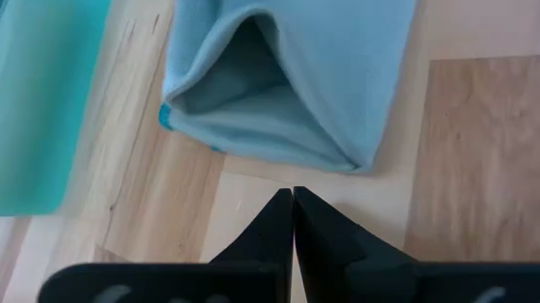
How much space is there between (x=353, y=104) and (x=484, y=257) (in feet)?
0.212

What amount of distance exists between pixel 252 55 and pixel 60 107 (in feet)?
0.596

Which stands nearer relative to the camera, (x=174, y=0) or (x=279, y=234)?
(x=279, y=234)

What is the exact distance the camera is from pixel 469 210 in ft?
0.335

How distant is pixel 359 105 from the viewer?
11.9cm

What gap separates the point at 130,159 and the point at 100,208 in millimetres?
38

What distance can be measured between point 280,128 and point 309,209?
47 mm

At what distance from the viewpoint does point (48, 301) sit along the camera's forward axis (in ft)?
0.118

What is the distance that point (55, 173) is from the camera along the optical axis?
22.1 centimetres

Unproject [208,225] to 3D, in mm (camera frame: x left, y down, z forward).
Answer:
(30, 36, 152)

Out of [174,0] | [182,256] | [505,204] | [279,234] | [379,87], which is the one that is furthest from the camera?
[174,0]

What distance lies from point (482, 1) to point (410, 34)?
0.085ft

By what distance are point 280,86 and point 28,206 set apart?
196 millimetres

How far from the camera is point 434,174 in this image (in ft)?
0.360

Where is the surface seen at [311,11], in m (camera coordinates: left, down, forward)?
(-0.018, -0.061, 0.135)

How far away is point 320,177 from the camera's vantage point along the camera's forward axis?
0.130 metres

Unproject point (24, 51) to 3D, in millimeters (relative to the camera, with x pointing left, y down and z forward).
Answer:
(177, -72, 217)

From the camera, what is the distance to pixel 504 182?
100 millimetres

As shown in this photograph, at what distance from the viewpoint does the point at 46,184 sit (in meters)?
0.216

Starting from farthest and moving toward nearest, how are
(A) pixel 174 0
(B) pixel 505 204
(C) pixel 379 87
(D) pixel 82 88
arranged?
(D) pixel 82 88 → (A) pixel 174 0 → (C) pixel 379 87 → (B) pixel 505 204

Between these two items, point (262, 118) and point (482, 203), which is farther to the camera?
point (262, 118)

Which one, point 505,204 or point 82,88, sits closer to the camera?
point 505,204

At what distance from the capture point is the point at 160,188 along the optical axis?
0.175 meters
